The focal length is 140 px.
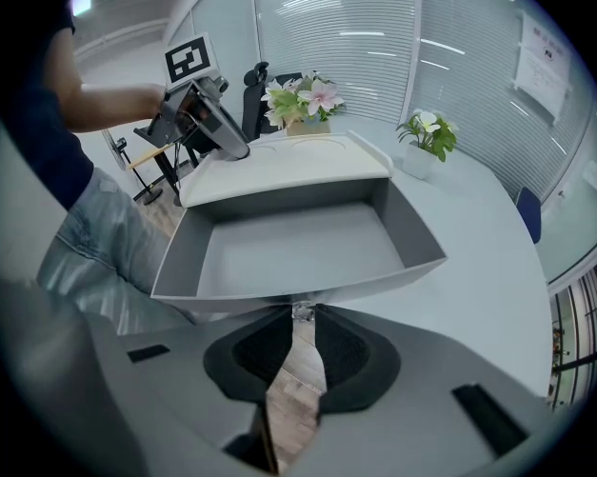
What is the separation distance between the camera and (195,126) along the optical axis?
168mm

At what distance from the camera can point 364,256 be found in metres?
0.151

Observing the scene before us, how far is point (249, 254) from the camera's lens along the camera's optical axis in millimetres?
163

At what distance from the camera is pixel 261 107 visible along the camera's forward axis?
753 mm

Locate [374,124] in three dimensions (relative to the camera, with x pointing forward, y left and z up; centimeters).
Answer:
(58.2, -40.0, 60.7)

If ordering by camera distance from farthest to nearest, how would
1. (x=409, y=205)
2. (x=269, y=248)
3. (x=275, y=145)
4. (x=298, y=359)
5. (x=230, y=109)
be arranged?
(x=230, y=109)
(x=298, y=359)
(x=275, y=145)
(x=269, y=248)
(x=409, y=205)

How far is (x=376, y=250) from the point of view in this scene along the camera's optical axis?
0.506ft

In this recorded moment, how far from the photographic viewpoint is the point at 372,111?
2.036 ft

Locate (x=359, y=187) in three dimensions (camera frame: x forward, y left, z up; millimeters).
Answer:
(174, -80, 68)

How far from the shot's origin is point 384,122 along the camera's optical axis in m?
0.628

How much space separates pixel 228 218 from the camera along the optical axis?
197mm

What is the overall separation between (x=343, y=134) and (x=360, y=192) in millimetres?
124

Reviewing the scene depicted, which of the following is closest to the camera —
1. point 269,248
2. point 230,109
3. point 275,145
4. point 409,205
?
point 409,205

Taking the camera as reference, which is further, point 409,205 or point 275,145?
point 275,145

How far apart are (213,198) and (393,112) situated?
1.006 metres

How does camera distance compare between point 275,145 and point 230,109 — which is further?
point 230,109

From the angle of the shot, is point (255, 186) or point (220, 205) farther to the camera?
point (220, 205)

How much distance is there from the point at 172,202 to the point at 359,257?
7.974 ft

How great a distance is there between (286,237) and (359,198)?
0.118 m

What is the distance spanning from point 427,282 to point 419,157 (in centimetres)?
26.0

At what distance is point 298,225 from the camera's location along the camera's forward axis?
0.601 ft

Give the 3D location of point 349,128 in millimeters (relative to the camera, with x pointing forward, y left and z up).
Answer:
(511, -221, 482)

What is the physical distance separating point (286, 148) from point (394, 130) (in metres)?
0.700
